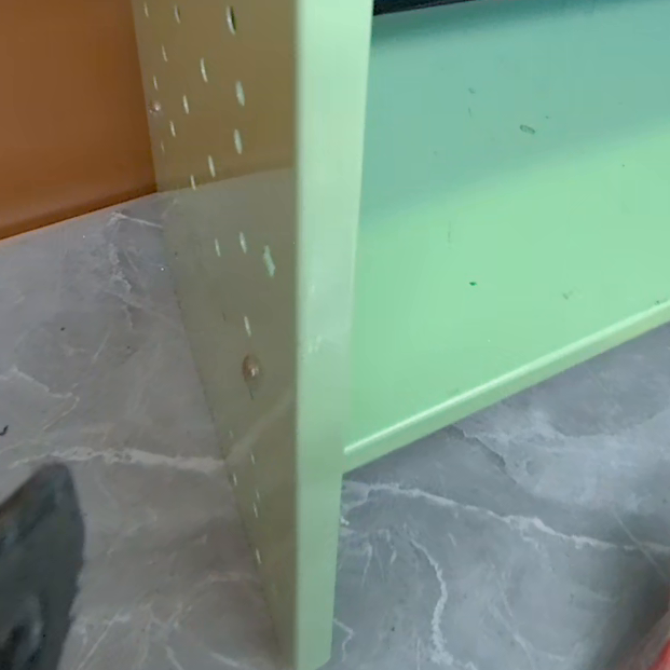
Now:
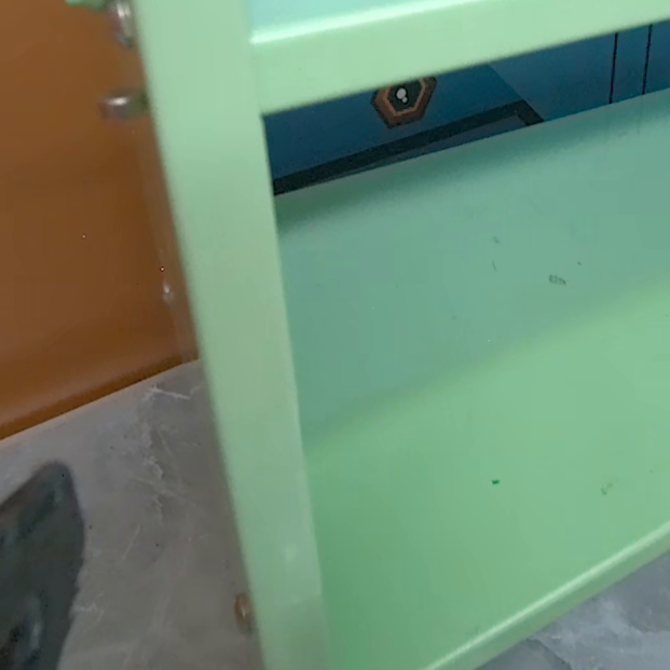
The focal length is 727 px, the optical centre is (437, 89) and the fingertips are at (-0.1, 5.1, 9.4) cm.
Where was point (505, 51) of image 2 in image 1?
out of view
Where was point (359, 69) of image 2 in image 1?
out of view
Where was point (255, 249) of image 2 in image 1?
[357, 17]
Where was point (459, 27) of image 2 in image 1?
out of view
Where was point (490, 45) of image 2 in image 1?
out of view
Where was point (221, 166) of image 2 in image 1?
out of view
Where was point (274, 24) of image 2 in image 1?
out of view
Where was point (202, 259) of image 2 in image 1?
[313, 19]
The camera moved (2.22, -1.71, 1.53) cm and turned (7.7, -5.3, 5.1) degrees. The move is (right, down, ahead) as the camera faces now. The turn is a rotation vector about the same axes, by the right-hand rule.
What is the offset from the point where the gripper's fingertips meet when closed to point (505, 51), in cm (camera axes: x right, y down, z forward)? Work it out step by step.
Same point in image 1: out of view, so can't triangulate
Estimated depth ≈ 11.9 cm
Right of the camera = (x - centre x) * depth / focal length = (505 - 437) * 11.9 / 727 = 1.1 cm
Down from the camera = (y - centre y) * depth / focal length = (51 - 89) * 11.9 / 727 = -0.6 cm
Offset = (right, down, depth) - fingertips = (1.1, -0.6, 11.9) - (-0.1, 5.1, 9.4) = (1.2, -5.7, 2.5) cm
Between the fingers? no
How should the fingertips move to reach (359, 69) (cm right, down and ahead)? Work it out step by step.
Same point in image 1: out of view, so can't triangulate
Estimated depth ≈ 10.7 cm
Right of the camera = (x - centre x) * depth / focal length = (359 - 437) * 10.7 / 727 = -1.1 cm
Down from the camera = (y - centre y) * depth / focal length = (69 - 89) * 10.7 / 727 = -0.3 cm
Offset = (right, down, depth) - fingertips = (-1.1, -0.3, 10.7) - (-0.1, 5.1, 9.4) = (-1.0, -5.4, 1.3) cm
Between the fingers? no
